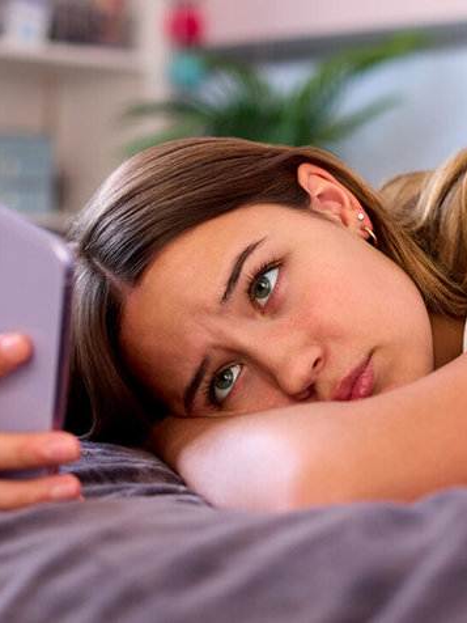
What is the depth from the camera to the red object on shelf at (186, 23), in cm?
291.8
